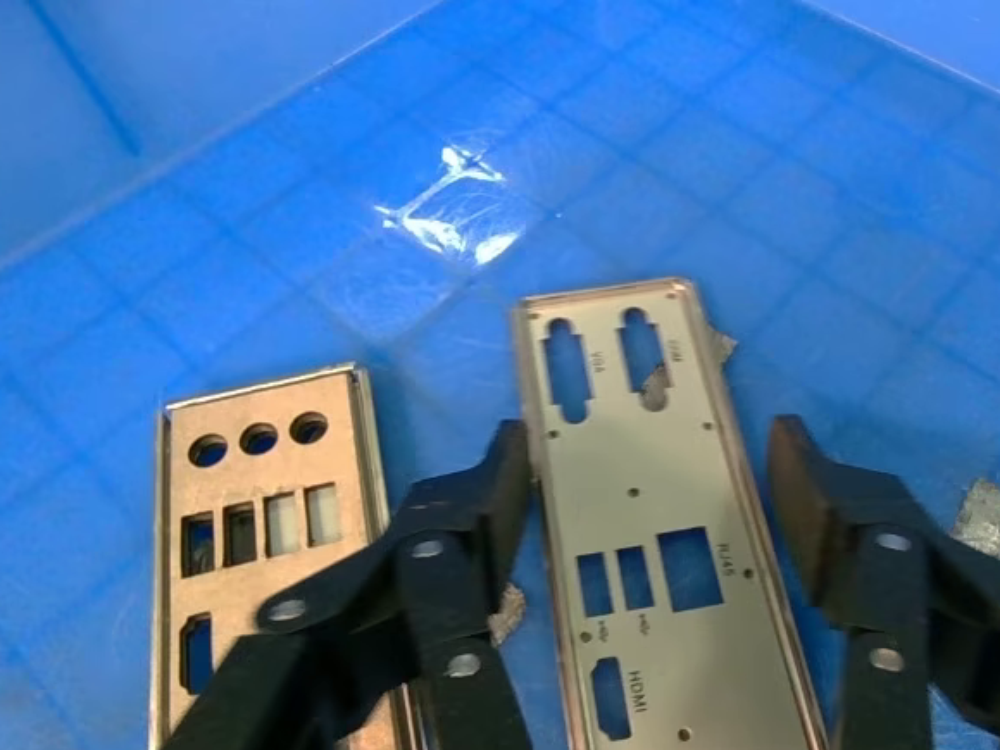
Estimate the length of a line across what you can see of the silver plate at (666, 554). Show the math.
Physical span ≈ 4.7 cm
Edges: (550, 556), (764, 526)
Span in pixels = √((764 - 550)² + (556 - 526)²) = 216 px
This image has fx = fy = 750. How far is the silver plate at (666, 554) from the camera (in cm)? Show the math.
Distance = focal length × physical span / span in pixels = 750 × 4.7 / 216 = 16.3 cm
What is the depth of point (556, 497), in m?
0.168
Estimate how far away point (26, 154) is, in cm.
18.7
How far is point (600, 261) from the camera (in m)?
0.199
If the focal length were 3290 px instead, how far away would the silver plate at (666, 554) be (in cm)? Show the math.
Distance = focal length × physical span / span in pixels = 3290 × 4.7 / 216 = 71.6 cm
